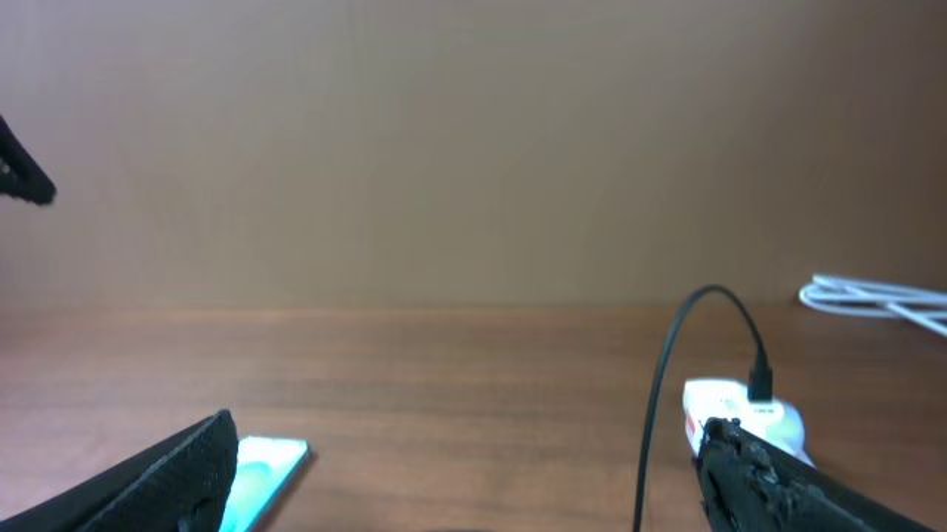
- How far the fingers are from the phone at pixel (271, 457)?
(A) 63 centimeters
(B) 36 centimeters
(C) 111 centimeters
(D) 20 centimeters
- B
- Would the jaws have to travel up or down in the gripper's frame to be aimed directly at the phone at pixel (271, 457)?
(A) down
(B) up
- A
